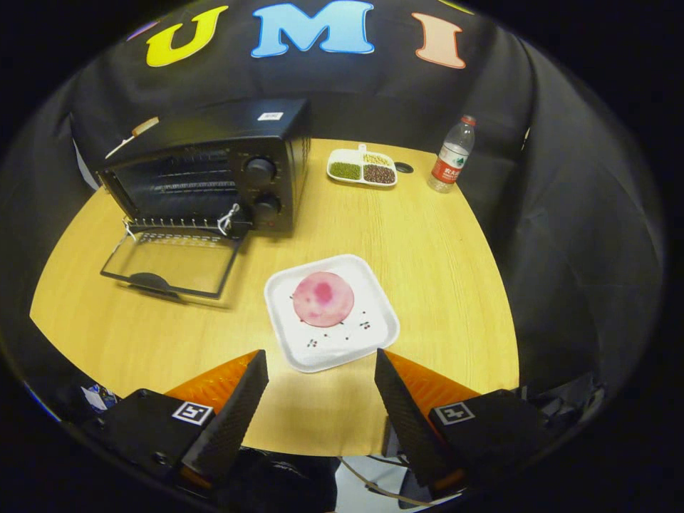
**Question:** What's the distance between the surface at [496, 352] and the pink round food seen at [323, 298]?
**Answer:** About 0.281 m, straight-line.

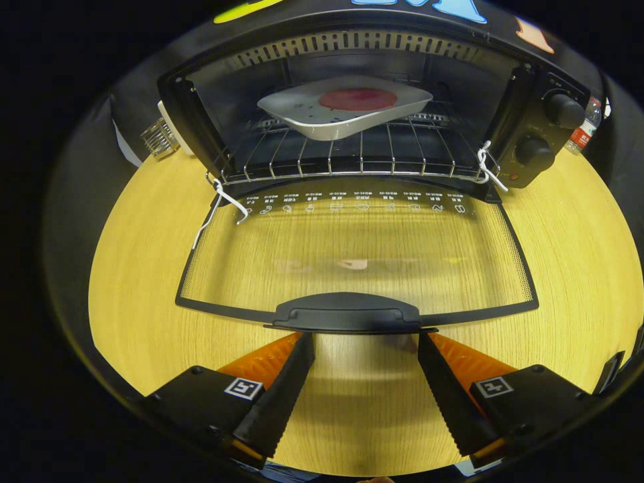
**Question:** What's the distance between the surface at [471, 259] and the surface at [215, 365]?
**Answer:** About 0.240 m, straight-line.

